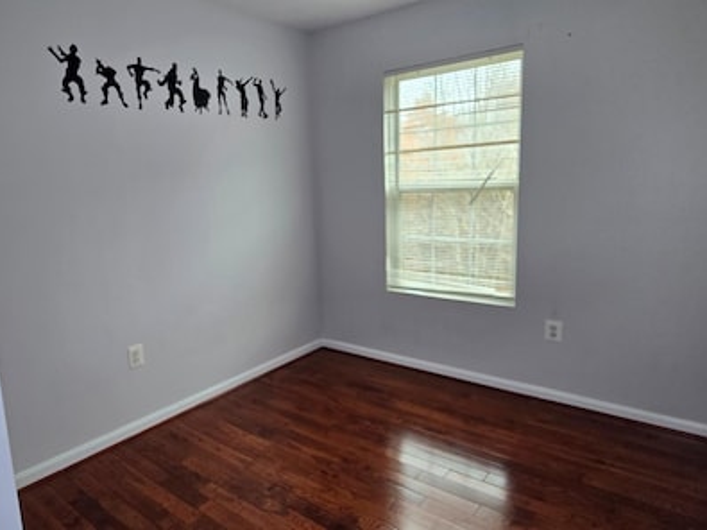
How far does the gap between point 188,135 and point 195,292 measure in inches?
34.6

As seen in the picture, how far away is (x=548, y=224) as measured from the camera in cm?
271

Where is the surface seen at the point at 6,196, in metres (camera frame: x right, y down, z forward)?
(-1.42, -0.28, 1.77)

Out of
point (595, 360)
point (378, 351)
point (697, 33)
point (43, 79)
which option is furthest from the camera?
point (378, 351)

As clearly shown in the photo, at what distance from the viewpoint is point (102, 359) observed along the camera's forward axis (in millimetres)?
2189

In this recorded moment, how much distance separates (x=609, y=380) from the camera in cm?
270

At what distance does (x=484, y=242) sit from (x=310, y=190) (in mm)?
1235

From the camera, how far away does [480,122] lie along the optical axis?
2.80m

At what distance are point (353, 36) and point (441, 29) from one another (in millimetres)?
576

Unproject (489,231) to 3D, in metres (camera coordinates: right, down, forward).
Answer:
(0.76, -0.19, 2.90)

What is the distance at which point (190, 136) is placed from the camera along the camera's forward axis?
2.52 metres

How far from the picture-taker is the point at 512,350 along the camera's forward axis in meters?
2.92

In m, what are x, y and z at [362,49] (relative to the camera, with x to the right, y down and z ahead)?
(0.04, -1.36, 3.06)

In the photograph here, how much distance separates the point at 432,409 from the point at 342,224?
136cm

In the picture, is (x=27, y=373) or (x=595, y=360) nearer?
(x=27, y=373)

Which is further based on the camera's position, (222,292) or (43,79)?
(222,292)

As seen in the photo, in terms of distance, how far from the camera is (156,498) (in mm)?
1872

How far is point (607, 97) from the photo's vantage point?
2.47 m

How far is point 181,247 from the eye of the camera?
2.53 meters

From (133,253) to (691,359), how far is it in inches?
107

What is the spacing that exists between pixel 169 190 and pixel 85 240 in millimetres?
527

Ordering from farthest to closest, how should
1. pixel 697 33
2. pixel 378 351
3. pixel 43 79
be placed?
1. pixel 378 351
2. pixel 697 33
3. pixel 43 79

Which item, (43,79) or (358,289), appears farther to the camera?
(358,289)
